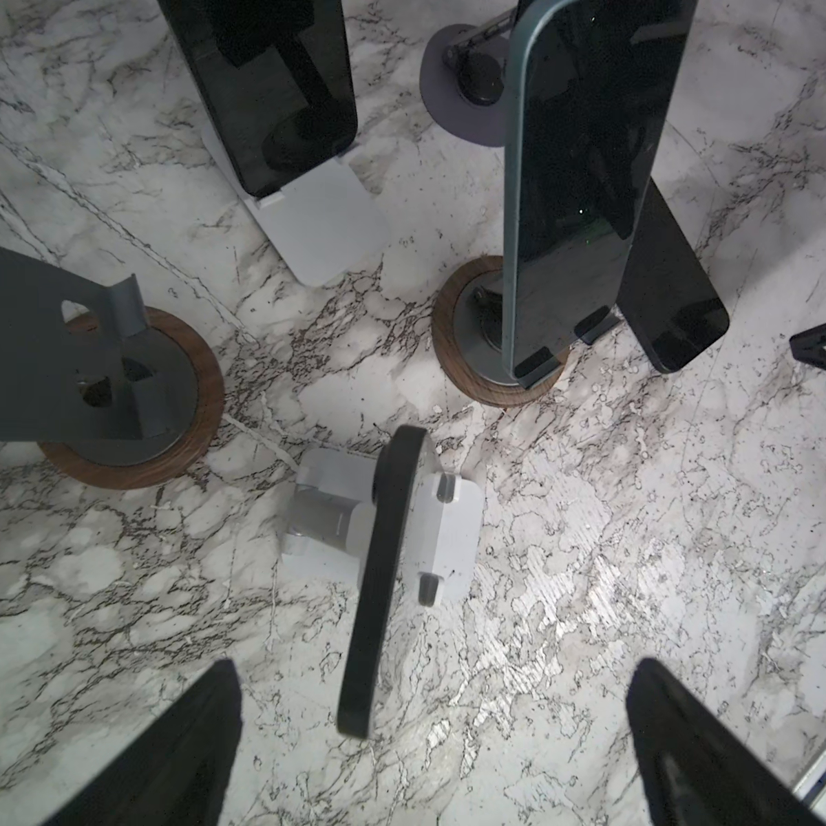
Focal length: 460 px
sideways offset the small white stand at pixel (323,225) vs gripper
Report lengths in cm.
Left: 6.2cm
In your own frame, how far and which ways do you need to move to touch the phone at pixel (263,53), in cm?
Left: 6.8cm, up: 13.2cm, forward: 18.0cm
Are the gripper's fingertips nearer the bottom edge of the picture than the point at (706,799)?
No
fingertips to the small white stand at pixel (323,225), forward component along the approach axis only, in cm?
23.9cm
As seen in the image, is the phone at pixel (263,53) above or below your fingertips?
Above
